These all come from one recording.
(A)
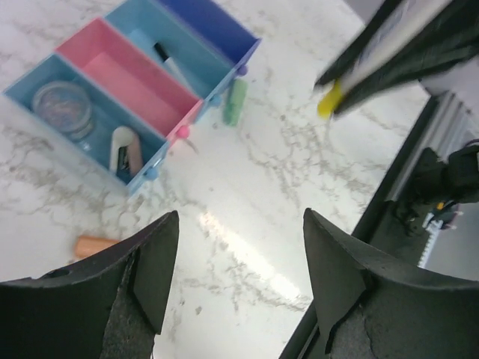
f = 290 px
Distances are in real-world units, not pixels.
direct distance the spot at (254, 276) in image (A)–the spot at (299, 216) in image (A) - 0.12 m.
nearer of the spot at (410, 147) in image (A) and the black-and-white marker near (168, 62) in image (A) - The black-and-white marker near (168, 62) in image (A).
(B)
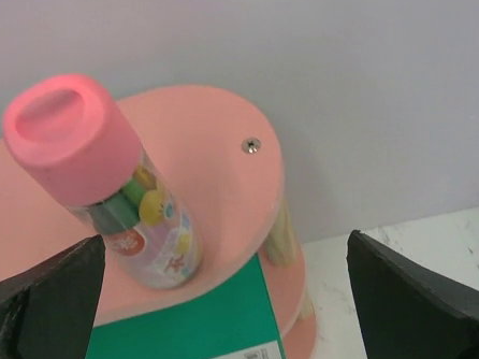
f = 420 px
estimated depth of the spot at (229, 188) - 0.27 m.
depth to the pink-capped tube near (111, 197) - 0.17 m.
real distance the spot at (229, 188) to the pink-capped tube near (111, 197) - 0.12 m.
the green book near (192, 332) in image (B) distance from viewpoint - 0.38 m.
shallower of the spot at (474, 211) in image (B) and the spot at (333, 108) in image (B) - The spot at (333, 108) in image (B).
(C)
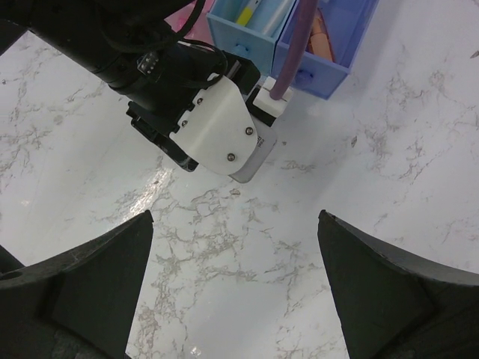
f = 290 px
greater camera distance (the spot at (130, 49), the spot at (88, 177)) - The spot at (88, 177).
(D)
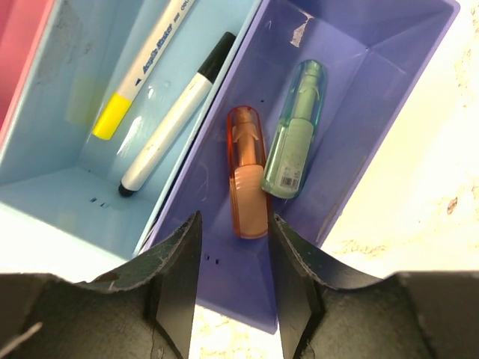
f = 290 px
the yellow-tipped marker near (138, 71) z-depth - 0.18 m.
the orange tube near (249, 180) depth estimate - 0.18 m.
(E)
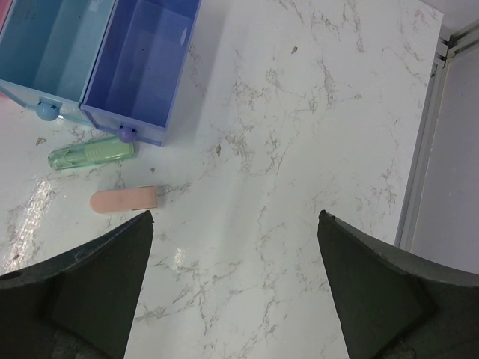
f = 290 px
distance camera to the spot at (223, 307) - 0.34 m.
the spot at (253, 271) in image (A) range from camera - 0.44 m.
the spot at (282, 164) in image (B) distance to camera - 0.28 m.
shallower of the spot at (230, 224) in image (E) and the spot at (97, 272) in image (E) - The spot at (97, 272) in image (E).
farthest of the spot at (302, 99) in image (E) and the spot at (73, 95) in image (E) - The spot at (302, 99) in image (E).
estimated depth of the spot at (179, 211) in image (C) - 0.35 m.
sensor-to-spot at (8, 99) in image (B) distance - 0.36 m.
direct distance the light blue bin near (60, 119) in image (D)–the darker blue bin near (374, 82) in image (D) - 0.17 m.
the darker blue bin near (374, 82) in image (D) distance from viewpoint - 0.16 m.
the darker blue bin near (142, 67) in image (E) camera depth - 0.34 m.
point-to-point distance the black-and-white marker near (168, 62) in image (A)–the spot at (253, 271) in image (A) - 0.34 m.
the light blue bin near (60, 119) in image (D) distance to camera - 0.15 m.
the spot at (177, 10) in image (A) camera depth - 0.48 m.
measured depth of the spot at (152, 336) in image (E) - 0.32 m.
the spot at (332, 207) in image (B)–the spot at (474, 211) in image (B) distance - 0.21 m.
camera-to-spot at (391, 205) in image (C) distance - 0.33 m.
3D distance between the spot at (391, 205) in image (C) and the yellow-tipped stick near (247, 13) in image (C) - 0.28 m.
